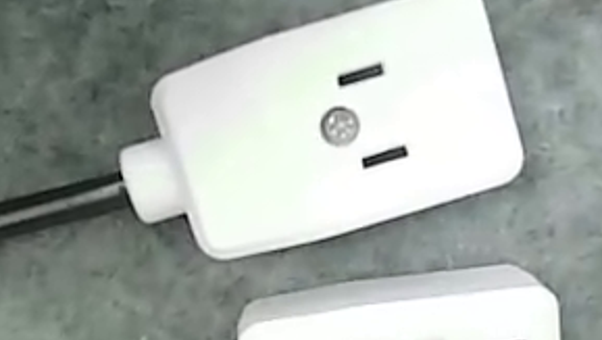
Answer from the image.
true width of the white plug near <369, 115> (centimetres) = 3
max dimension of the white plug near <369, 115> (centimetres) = 5
